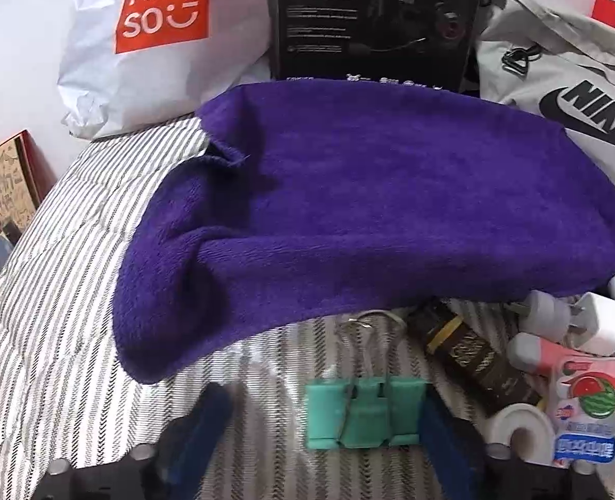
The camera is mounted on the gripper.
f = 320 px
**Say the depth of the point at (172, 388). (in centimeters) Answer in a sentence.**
The z-distance from the camera to the point at (172, 388) is 11.5 centimeters.

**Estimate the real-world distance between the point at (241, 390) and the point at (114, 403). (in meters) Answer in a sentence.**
The real-world distance between the point at (241, 390) and the point at (114, 403) is approximately 0.061 meters.

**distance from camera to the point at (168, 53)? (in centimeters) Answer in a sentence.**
The point at (168, 53) has a depth from the camera of 22.6 centimeters.

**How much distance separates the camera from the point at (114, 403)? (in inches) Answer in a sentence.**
Relative to the camera, the point at (114, 403) sits at a depth of 4.3 inches.

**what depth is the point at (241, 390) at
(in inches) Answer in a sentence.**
The distance from the camera to the point at (241, 390) is 4.5 inches.

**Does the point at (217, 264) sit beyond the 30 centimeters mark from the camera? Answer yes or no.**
no

